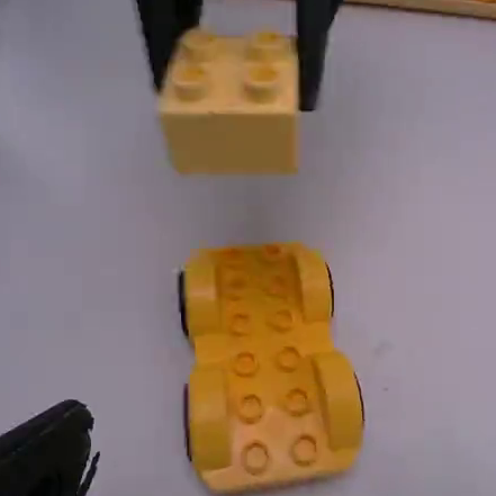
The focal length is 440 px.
Prompt: At what distance from the camera does the block appear? A rough figure will do.
Response: ~4 inches

Prompt: Is the breadth of the block smaller than 0.8 inches? (yes/no)
Response: No

